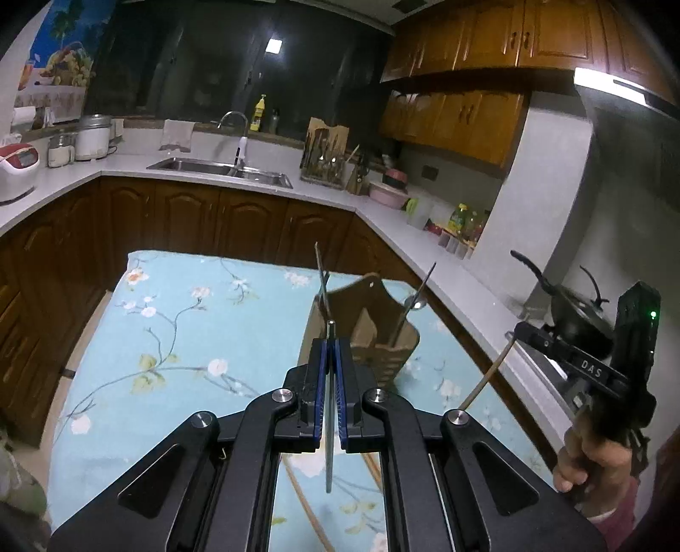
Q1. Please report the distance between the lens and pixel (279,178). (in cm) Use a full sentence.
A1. In this image, the depth of pixel (279,178) is roughly 150 cm.

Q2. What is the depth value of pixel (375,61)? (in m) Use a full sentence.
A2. The z-distance from the camera to pixel (375,61) is 1.49 m.

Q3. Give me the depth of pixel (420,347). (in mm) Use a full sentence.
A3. In camera coordinates, pixel (420,347) has a depth of 546 mm.

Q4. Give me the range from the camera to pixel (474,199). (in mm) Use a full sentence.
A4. The distance between the lens and pixel (474,199) is 1241 mm.

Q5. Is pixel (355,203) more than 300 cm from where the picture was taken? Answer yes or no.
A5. No

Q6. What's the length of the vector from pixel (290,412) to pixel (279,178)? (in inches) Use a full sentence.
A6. The estimated distance from pixel (279,178) to pixel (290,412) is 63 in.

